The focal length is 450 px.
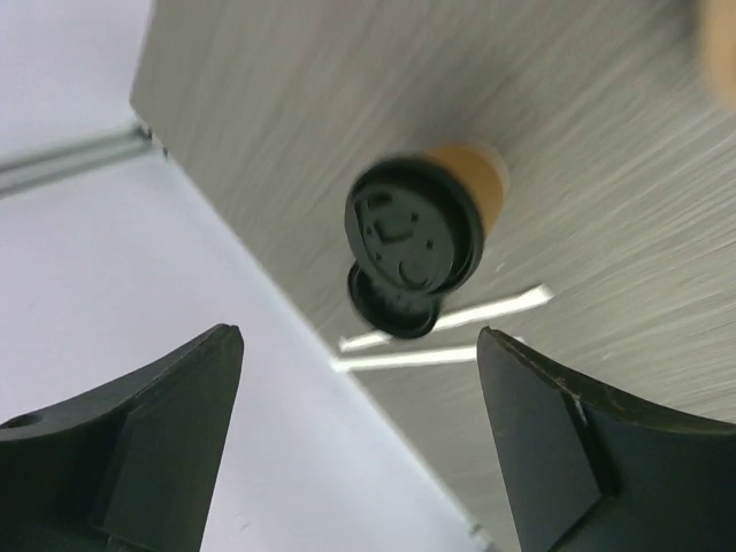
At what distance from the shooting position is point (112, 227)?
505mm

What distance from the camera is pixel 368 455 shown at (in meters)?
0.566

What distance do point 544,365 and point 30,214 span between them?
21.21 inches

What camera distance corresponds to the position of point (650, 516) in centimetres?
6.3

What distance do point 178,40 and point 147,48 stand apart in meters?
0.054

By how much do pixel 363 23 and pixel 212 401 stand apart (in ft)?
0.959

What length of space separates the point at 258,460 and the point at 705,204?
459mm

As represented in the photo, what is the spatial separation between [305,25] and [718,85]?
0.272 m

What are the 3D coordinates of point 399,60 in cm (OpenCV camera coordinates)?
(2.1, -15.3, 31.4)

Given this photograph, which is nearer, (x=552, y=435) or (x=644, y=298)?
(x=552, y=435)

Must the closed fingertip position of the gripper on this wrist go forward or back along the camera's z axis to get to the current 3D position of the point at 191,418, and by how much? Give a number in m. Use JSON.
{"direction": "back", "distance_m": 0.046}

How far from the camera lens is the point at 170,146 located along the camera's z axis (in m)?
0.508

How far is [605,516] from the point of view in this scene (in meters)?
0.071

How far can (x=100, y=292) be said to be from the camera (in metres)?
0.470

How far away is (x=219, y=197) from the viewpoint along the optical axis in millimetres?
503

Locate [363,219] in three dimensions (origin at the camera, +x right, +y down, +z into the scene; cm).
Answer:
(-0.3, -3.5, 26.6)

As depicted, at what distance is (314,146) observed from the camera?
39.3cm

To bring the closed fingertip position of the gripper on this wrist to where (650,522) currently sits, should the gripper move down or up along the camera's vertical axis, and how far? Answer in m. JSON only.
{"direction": "down", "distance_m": 0.016}

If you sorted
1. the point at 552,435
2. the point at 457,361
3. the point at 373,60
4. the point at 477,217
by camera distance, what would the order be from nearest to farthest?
the point at 552,435, the point at 477,217, the point at 373,60, the point at 457,361

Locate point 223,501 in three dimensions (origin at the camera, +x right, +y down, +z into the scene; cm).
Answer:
(-14.7, 22.6, 45.4)

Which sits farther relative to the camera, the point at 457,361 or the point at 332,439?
the point at 332,439

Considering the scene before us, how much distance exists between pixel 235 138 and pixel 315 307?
0.636ft

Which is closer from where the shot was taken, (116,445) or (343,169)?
(116,445)

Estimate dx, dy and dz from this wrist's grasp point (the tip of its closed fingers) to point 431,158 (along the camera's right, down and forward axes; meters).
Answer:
(0.041, -0.090, 0.120)

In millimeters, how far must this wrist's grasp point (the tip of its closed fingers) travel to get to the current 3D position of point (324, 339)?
379

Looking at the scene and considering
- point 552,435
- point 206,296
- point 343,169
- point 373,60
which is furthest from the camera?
point 206,296

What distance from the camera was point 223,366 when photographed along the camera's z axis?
12.7cm
